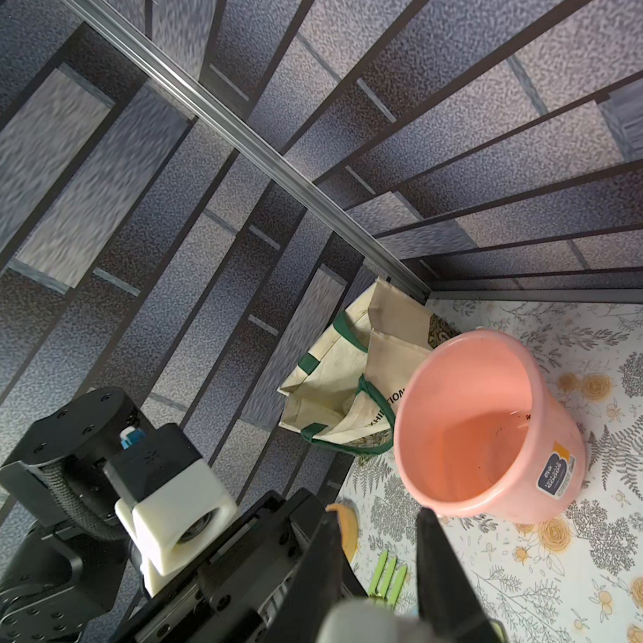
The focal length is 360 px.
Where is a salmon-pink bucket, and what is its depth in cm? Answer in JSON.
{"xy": [489, 445], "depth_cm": 56.6}
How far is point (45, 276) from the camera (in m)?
0.559
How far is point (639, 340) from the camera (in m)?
0.498
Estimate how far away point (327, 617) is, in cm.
7.0
